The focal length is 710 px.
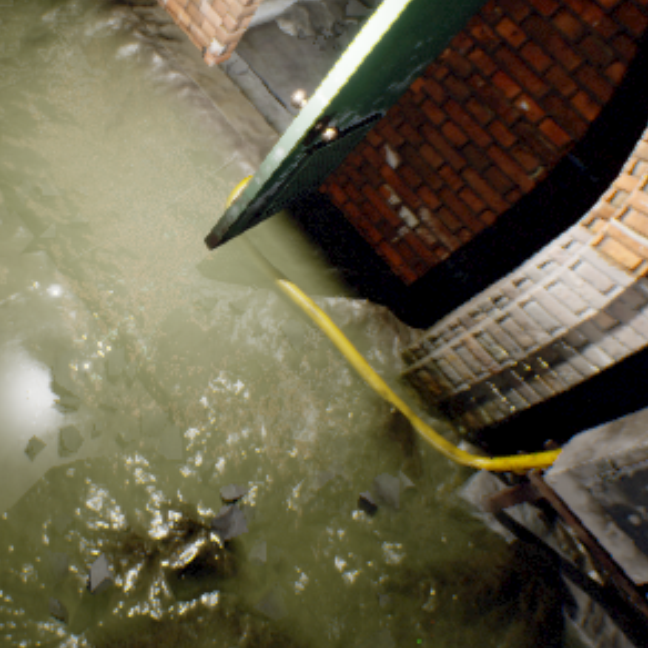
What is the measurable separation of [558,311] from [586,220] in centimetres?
44

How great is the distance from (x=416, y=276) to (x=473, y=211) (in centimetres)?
62

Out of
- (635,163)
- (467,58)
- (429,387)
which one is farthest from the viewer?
(429,387)

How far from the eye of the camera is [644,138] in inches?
120

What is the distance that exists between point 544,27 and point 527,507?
8.38 feet

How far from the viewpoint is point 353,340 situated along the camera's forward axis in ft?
14.4

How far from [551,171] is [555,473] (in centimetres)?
145

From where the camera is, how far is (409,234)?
444 centimetres

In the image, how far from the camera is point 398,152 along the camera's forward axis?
419cm

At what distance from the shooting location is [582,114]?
353 cm

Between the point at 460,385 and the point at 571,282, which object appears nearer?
the point at 571,282

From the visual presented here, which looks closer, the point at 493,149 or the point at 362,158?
the point at 493,149

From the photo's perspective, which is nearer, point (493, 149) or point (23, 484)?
point (23, 484)

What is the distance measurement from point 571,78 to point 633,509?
6.37ft

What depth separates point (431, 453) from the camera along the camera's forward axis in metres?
4.38

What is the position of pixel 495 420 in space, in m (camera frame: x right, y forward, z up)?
(0.86, 4.18, -0.48)

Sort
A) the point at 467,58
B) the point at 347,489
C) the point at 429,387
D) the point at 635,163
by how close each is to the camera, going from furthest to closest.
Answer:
the point at 429,387 → the point at 347,489 → the point at 467,58 → the point at 635,163

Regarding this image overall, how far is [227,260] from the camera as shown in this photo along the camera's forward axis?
4307mm

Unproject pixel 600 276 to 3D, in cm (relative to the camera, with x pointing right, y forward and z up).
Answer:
(114, 335, 24)

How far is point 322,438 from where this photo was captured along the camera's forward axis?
420 cm

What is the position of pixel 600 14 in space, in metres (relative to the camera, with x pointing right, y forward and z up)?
(1.17, 3.26, 1.37)

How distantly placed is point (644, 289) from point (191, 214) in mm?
2393

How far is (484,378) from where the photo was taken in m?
4.00
